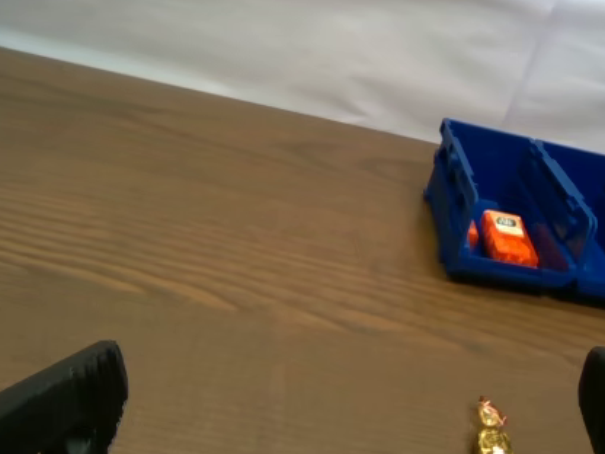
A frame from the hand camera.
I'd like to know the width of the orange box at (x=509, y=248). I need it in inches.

1.6 inches.

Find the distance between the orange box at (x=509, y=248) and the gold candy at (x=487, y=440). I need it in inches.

6.7 inches.

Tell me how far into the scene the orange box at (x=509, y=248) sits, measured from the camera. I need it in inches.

15.6 inches.

